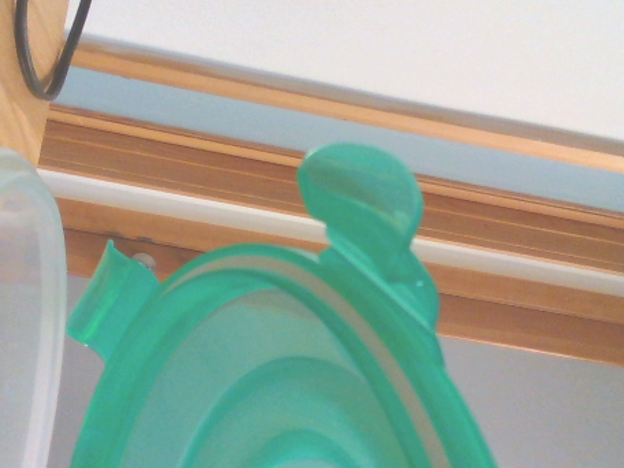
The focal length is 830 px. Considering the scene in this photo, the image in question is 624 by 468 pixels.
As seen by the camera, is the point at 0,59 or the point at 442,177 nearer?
the point at 0,59

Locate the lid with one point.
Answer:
[283, 426]

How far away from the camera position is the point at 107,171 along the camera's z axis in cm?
136.2

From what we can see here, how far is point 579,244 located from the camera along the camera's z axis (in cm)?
147.6

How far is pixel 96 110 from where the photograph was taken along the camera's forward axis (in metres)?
1.306

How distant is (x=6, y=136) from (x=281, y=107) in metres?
0.458

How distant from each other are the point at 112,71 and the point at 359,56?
0.249 meters

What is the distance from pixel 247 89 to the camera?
32.66 inches

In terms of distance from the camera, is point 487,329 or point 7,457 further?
point 487,329

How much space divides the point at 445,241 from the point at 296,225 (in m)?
0.258

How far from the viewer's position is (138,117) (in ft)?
4.301

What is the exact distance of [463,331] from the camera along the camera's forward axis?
4.969 feet

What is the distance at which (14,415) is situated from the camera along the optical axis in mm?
222

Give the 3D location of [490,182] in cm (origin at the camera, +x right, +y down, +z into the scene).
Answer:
(29.2, -8.4, 137.6)

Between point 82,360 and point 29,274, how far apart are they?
124.8cm

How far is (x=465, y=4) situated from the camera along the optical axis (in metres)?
0.648

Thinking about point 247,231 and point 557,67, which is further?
point 247,231

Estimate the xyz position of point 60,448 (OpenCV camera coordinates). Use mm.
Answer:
(-416, 356, 1370)
